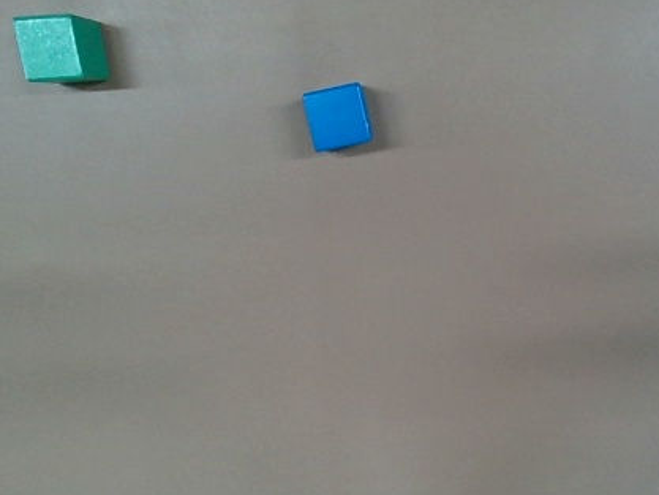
Does the blue block at (335, 108) measure less than 3 inches from side to side?

Yes.

Give me the depth of the green block at (62, 48). [inches] Reply in plain English.

That's 20 inches.

